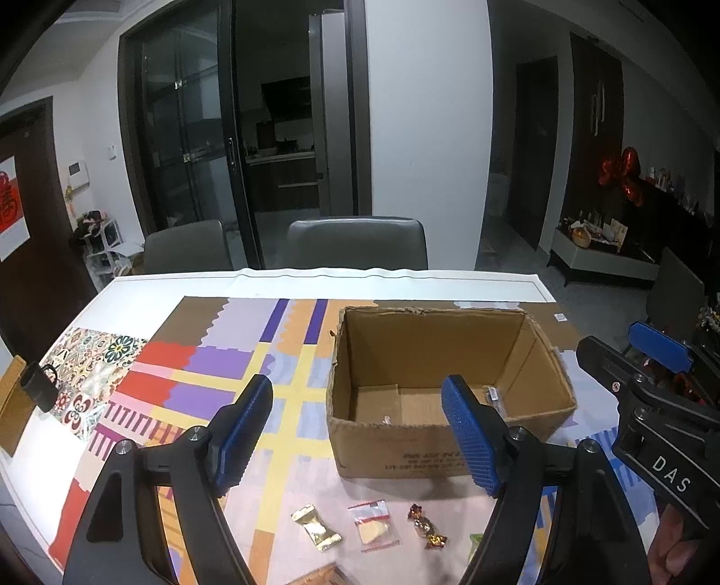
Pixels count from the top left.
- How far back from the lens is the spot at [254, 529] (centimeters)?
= 22.8
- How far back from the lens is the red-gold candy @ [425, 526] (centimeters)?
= 22.0
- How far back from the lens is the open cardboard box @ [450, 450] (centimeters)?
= 21.8
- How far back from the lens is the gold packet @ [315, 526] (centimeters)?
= 23.4
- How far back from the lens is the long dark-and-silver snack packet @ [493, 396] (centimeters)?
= 33.7
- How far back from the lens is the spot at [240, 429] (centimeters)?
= 8.2
